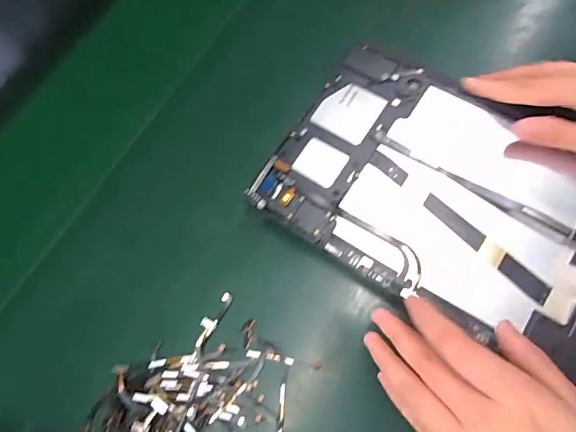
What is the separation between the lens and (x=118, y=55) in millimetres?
429

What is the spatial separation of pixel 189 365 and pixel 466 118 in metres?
0.283

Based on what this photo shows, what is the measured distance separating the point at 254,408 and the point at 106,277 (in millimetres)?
149

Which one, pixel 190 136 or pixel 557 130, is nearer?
pixel 557 130

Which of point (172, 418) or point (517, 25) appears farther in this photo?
point (517, 25)

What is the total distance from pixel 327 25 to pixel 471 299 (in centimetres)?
26.1

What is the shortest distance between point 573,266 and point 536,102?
0.363 ft

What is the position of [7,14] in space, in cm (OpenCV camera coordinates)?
(-29.0, -20.8, 49.2)

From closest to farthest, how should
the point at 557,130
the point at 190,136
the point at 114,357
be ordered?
the point at 557,130 → the point at 114,357 → the point at 190,136

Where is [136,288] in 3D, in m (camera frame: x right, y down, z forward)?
(-0.113, 0.055, 0.343)

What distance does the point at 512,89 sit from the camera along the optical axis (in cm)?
30.6

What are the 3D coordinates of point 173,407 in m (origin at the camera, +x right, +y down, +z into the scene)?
(-0.077, 0.129, 0.305)

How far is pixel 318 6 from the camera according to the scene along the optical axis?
410 mm

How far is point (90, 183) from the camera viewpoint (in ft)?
1.251

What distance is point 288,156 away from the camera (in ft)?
1.077

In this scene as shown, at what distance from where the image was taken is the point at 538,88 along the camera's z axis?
297 mm

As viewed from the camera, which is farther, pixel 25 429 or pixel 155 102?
pixel 155 102

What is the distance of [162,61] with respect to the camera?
41.2 centimetres

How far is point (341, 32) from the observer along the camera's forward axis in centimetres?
40.7

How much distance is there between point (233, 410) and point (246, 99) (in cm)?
24.4

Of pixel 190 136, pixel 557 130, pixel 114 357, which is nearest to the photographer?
pixel 557 130

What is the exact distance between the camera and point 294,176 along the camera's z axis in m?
0.320

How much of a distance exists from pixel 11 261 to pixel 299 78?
0.908 ft
